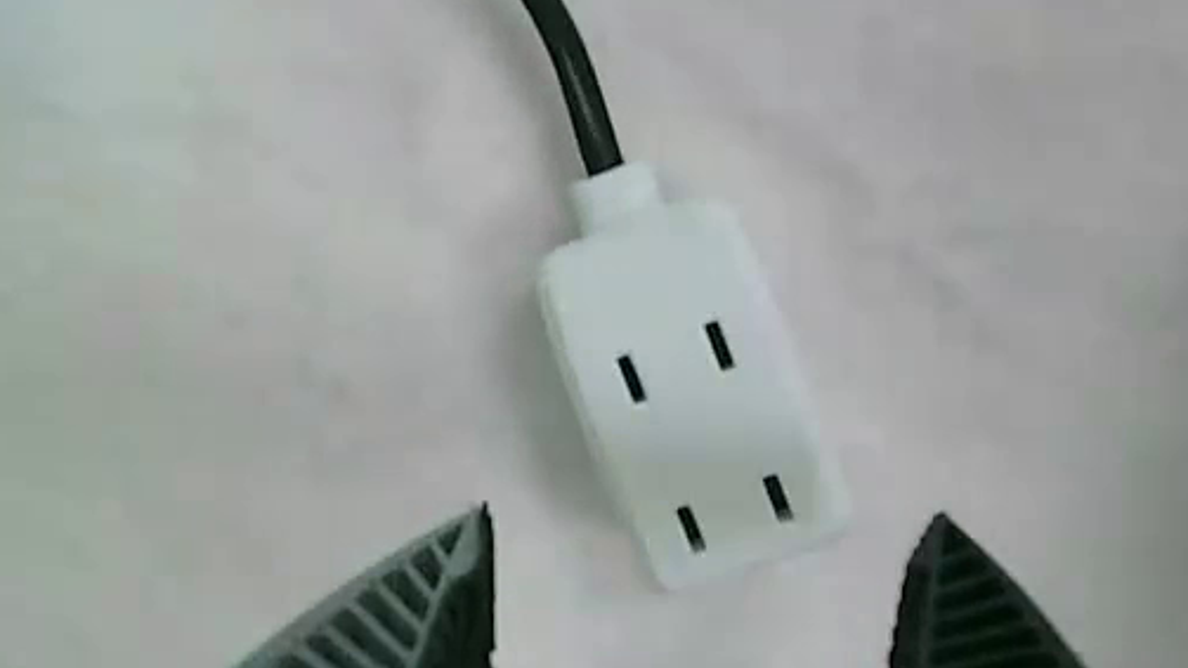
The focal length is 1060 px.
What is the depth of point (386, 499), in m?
0.165
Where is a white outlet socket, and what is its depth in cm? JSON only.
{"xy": [693, 383], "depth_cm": 13.7}
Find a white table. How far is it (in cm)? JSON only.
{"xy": [83, 256], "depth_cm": 16.0}
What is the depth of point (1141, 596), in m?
0.158
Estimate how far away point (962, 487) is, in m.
0.157
